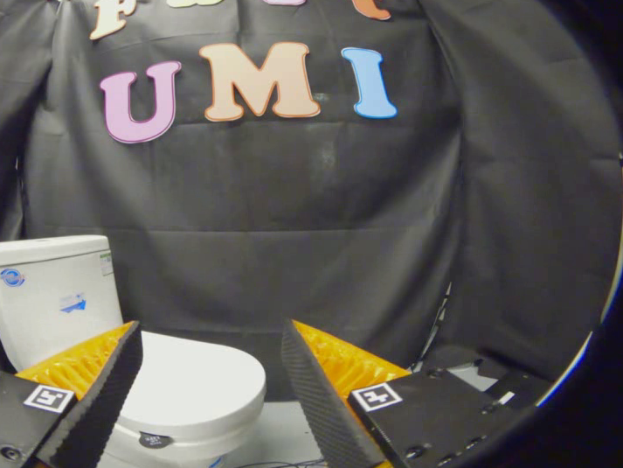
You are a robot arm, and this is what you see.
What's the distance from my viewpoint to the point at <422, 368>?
About 103.0 cm from the camera.
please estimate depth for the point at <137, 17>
It's 64.2 cm away.
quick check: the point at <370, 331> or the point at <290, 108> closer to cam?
Closer: the point at <290, 108>
